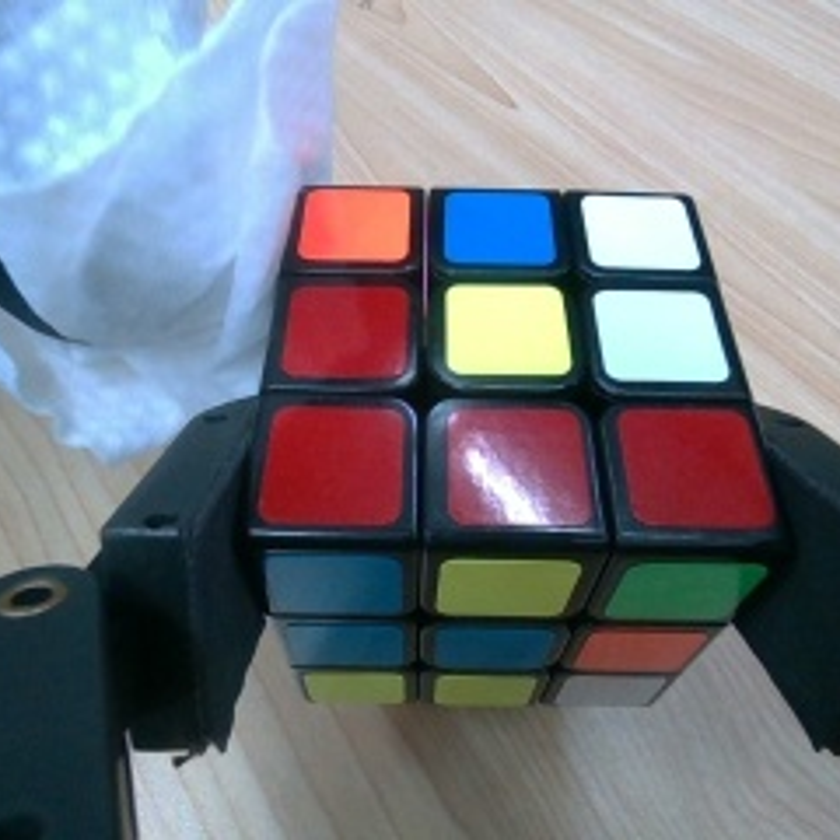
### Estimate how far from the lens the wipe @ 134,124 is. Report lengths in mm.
Its depth is about 80 mm.

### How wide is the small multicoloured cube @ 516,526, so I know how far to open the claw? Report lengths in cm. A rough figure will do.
That'd be about 5 cm.

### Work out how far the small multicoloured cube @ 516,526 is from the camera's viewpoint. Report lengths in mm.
Depth: 68 mm.

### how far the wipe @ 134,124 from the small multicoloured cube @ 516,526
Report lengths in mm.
Close to 57 mm.

